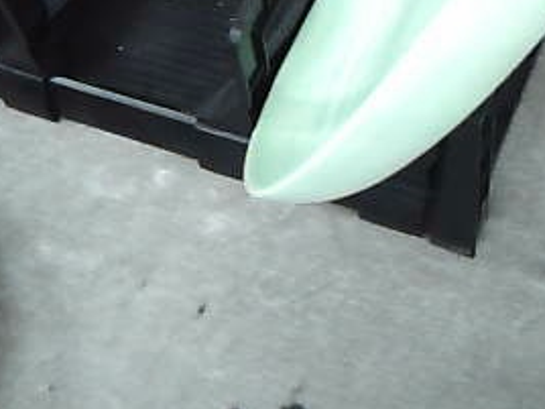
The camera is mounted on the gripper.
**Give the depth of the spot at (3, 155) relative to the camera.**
Approximately 0.360 m

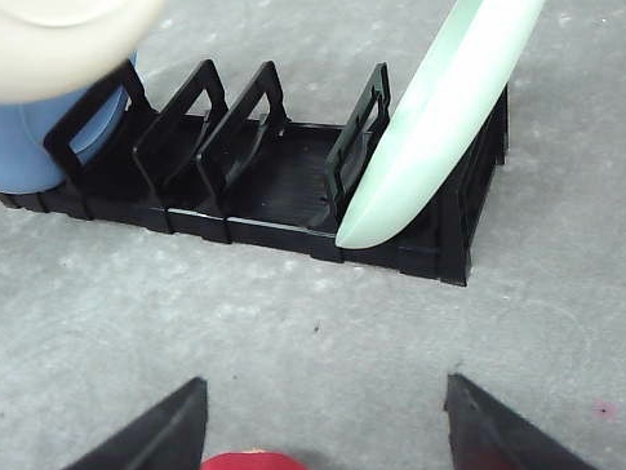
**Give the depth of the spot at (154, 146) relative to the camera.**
Approximately 0.406 m

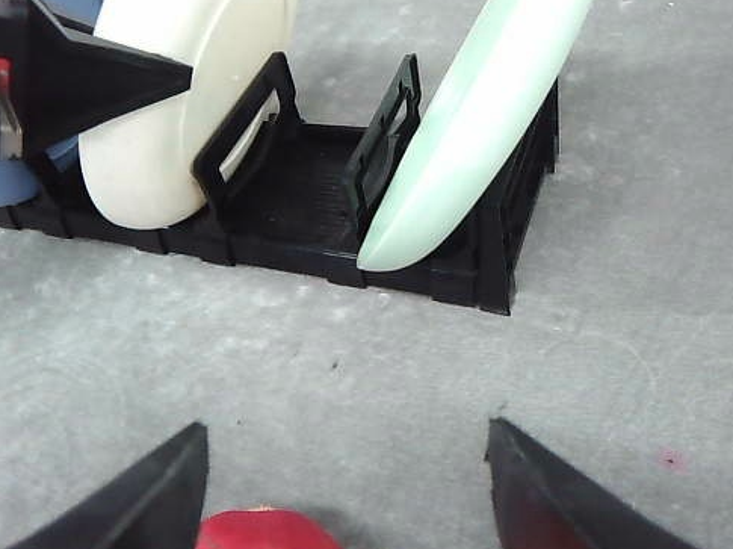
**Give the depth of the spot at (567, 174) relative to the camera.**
Approximately 0.406 m

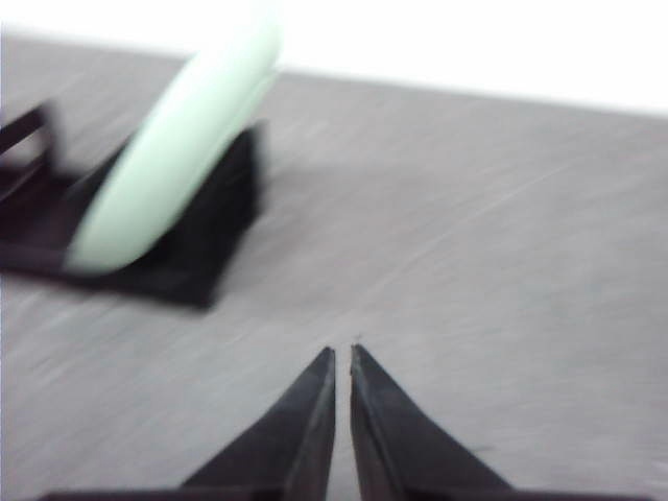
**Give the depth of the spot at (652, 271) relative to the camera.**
Approximately 0.381 m

